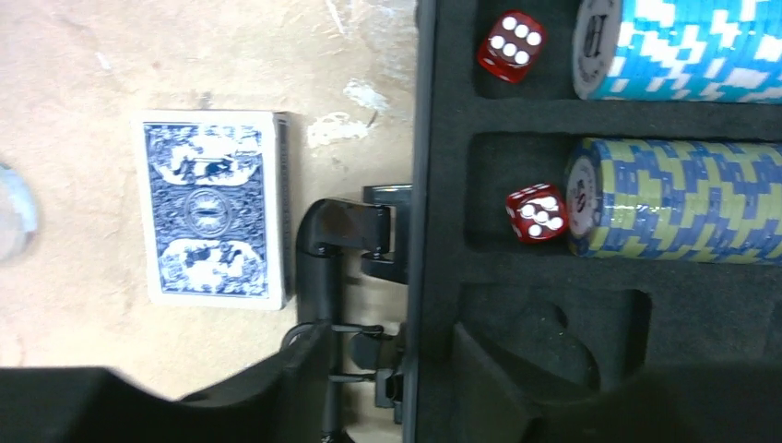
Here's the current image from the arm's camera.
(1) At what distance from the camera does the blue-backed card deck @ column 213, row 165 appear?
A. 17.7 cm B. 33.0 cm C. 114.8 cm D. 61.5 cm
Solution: A.
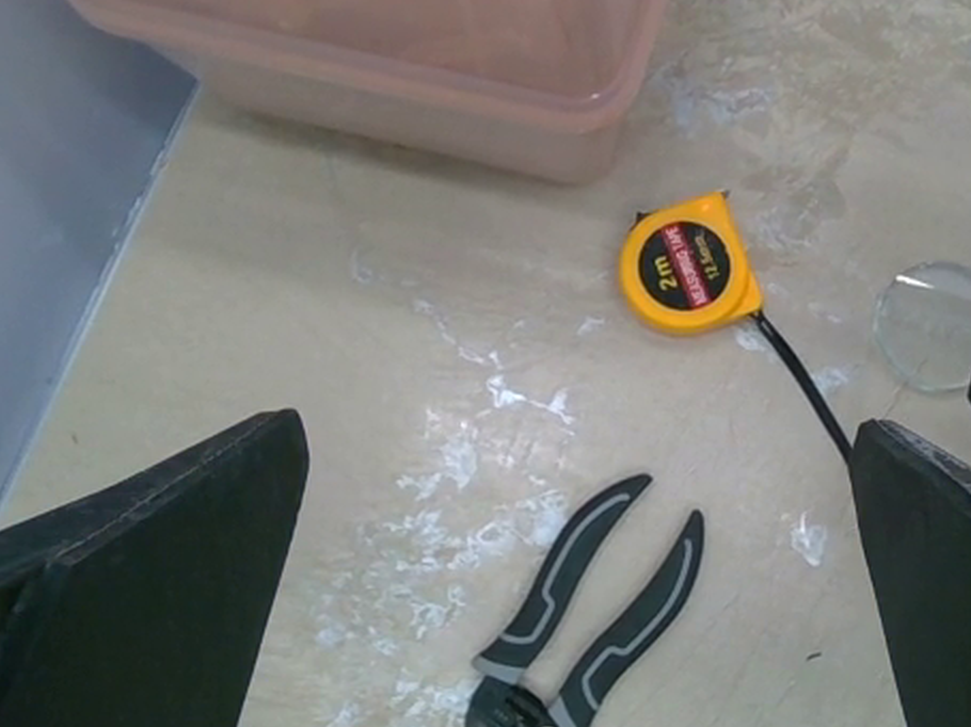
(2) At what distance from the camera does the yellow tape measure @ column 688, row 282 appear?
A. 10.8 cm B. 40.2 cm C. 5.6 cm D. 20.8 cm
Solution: B.
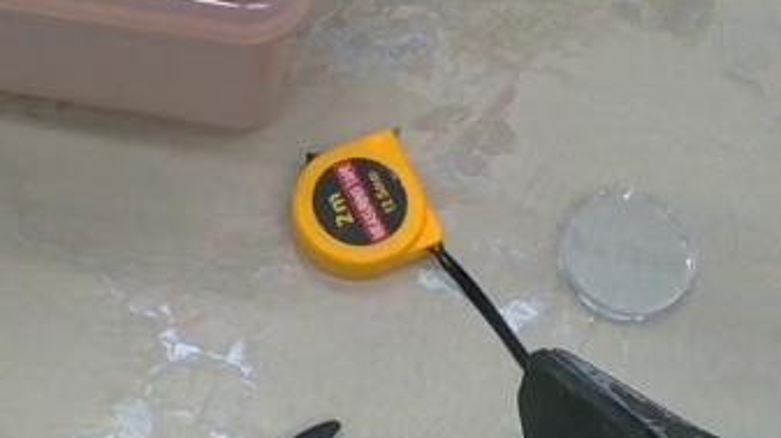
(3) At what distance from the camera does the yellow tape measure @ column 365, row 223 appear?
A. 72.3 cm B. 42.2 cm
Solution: B.
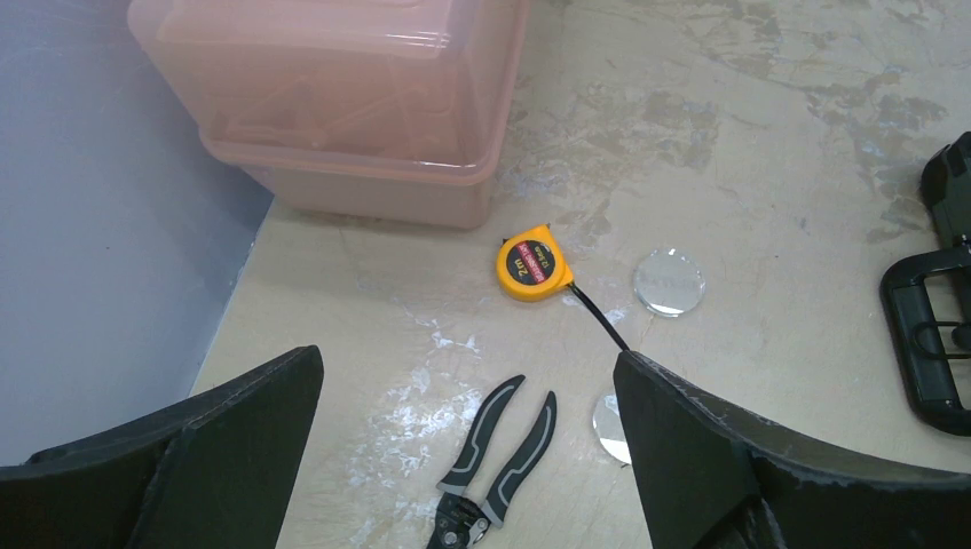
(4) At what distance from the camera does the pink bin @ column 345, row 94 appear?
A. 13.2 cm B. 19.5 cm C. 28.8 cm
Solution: C.
